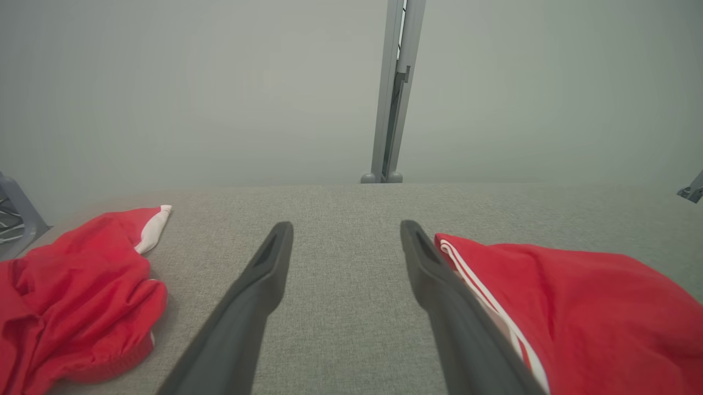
Out of the spot at (128,86) and the spot at (590,288), the one further from the camera is the spot at (128,86).
Out of the spot at (456,46) and the spot at (446,220), the one further from the camera is the spot at (456,46).
The z-distance from the camera to the spot at (120,85) is 55.0 cm.
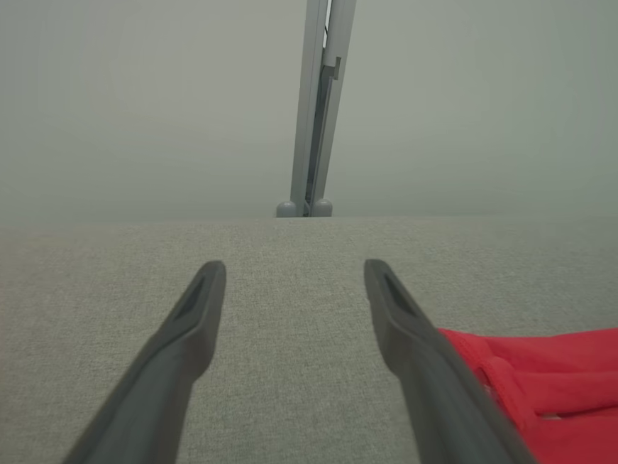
Out of the spot at (164,354) and the spot at (427,297), the one further from the camera is the spot at (427,297).
Out of the spot at (175,402) and the spot at (267,37), the one further from the camera is the spot at (267,37).
The z-distance from the camera to the spot at (445,263) is 34.5 cm.
